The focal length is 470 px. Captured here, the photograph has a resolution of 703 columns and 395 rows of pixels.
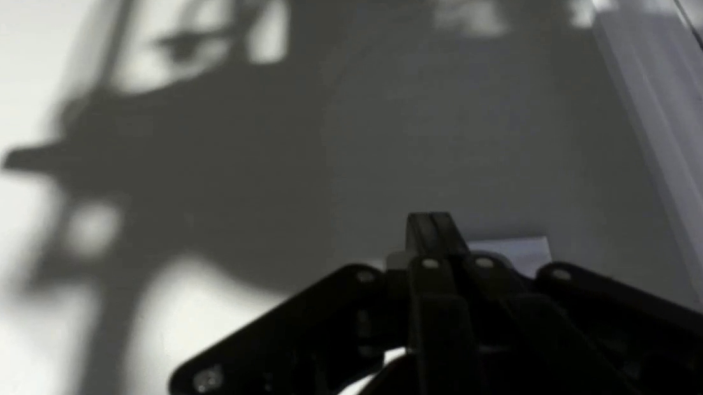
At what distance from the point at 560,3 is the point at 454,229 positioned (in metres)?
0.29

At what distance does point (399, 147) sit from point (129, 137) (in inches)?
8.09

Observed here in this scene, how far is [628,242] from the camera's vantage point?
0.25 m

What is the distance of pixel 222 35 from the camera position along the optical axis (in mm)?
405

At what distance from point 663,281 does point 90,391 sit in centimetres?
31.7

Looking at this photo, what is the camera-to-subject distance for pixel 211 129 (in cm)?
34.5

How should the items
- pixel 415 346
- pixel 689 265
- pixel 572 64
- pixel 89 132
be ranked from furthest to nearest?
pixel 89 132 > pixel 572 64 > pixel 689 265 > pixel 415 346

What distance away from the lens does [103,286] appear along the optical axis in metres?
0.30

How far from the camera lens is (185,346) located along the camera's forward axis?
26.8 centimetres

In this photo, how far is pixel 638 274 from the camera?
0.24 meters

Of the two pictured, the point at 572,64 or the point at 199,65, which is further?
the point at 199,65

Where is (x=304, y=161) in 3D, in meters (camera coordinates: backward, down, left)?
(-0.316, -0.024, 0.032)

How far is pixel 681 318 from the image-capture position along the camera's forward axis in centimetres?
10.3

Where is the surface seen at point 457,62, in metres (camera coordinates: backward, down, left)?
(-0.349, -0.100, -0.078)

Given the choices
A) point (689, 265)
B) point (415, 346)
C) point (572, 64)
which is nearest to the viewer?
point (415, 346)

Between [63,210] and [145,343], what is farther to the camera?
[63,210]

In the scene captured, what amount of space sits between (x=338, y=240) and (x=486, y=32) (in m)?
0.21

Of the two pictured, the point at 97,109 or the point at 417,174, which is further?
the point at 97,109

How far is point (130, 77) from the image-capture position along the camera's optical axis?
1.285 ft

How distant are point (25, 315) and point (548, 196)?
1.088 feet

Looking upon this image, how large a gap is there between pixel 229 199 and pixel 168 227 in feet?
0.14

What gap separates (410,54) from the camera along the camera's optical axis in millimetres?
360

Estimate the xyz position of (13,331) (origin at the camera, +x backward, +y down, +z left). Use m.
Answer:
(-0.292, 0.084, 0.213)
